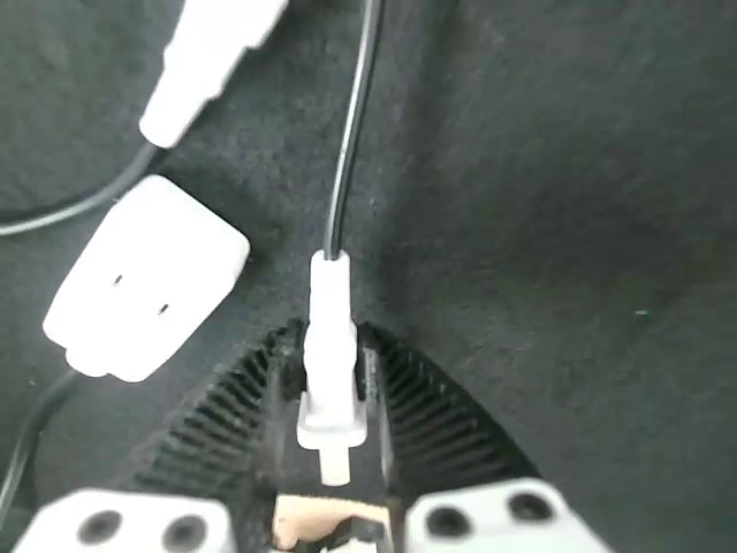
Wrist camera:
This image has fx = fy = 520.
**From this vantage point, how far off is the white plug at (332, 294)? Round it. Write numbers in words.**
five inches

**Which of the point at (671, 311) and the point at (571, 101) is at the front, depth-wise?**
the point at (571, 101)

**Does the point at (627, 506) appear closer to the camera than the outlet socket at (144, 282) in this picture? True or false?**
false

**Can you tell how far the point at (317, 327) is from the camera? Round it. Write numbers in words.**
five inches

